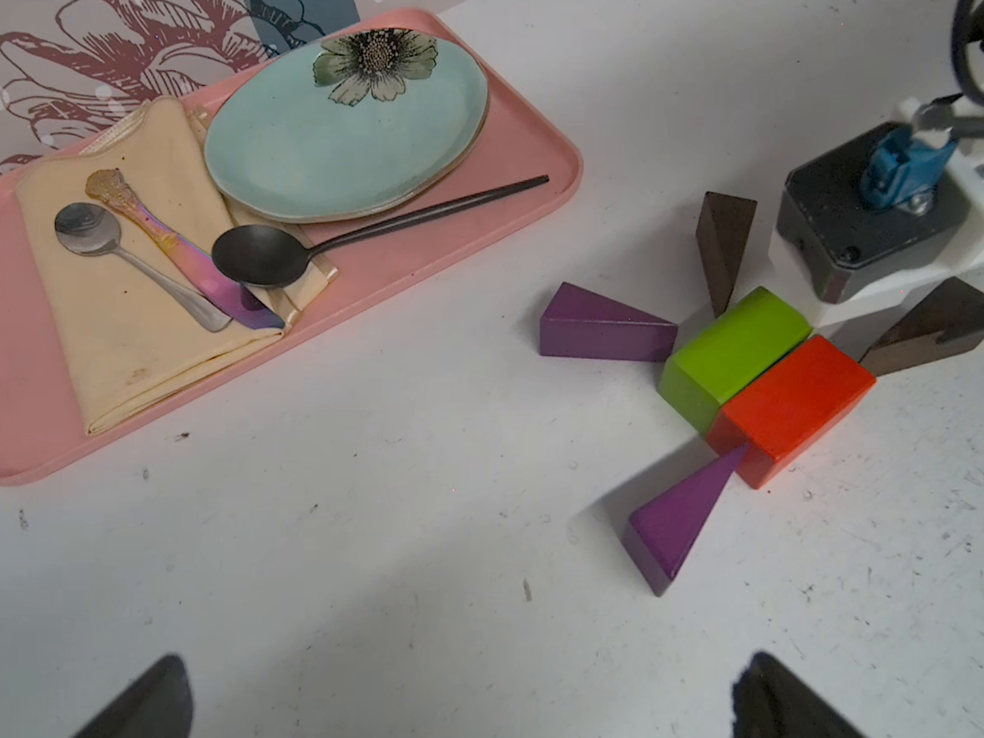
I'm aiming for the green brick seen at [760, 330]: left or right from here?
right
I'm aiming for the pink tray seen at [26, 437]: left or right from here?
left
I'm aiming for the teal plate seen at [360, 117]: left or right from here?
left
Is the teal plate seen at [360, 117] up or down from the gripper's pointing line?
up
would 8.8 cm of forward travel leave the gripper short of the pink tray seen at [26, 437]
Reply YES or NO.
YES
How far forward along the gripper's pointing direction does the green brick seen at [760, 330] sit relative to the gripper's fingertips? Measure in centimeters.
16.7 cm
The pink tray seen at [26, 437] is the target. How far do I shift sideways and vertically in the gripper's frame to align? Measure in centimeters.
left 23.5 cm / down 8.6 cm
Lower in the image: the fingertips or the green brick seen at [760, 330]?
the fingertips
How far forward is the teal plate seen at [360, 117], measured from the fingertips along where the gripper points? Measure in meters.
0.378 m
